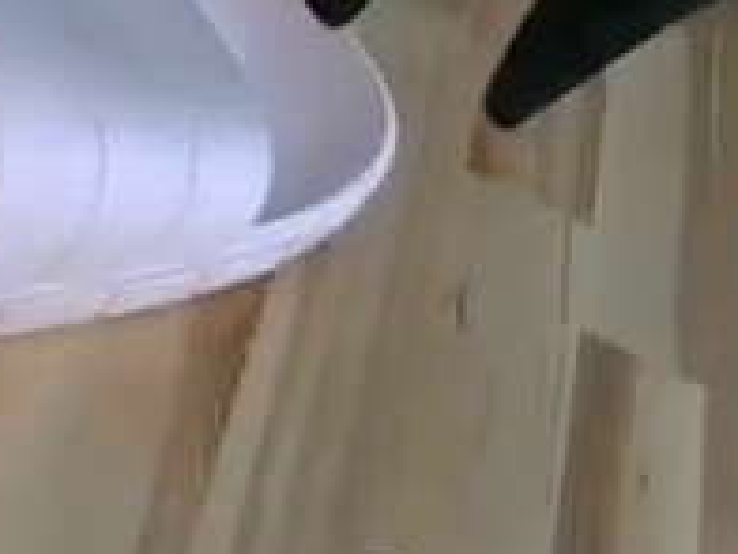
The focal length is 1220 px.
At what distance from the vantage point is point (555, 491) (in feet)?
1.039

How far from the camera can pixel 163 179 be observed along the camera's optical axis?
25.8 centimetres

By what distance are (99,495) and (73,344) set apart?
0.037 metres

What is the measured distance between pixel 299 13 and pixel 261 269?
7.0cm

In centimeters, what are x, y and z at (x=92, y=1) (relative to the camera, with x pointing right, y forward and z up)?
(-5.5, 26.2, 5.5)

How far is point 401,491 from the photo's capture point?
298 mm

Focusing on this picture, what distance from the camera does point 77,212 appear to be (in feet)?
0.805

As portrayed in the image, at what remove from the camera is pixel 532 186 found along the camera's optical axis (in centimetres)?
37.7

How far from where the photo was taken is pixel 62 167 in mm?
239

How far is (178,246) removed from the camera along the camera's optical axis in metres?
0.273

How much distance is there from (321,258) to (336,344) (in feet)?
0.086

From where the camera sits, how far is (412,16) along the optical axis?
0.396m

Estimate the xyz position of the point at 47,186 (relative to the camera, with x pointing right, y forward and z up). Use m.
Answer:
(-0.058, 0.237, 0.016)

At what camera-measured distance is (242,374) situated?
0.299 m

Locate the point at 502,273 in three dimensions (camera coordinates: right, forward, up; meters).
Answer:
(0.040, 0.352, 0.001)
